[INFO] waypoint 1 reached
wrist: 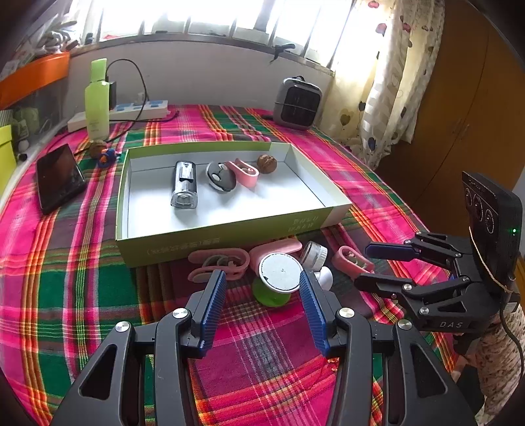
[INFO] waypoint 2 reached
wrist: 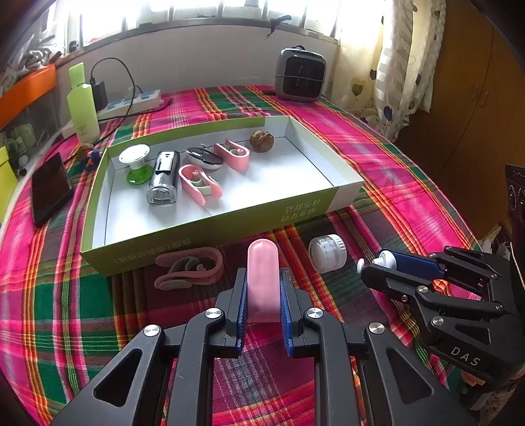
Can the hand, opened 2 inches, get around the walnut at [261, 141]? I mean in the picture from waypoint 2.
yes
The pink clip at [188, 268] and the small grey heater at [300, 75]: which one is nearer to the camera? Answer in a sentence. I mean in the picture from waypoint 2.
Comparing the pink clip at [188, 268] with the small grey heater at [300, 75], the nearer to the camera is the pink clip.
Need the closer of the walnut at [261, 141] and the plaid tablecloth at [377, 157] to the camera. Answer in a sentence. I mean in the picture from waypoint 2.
Comparing the walnut at [261, 141] with the plaid tablecloth at [377, 157], the nearer to the camera is the walnut.
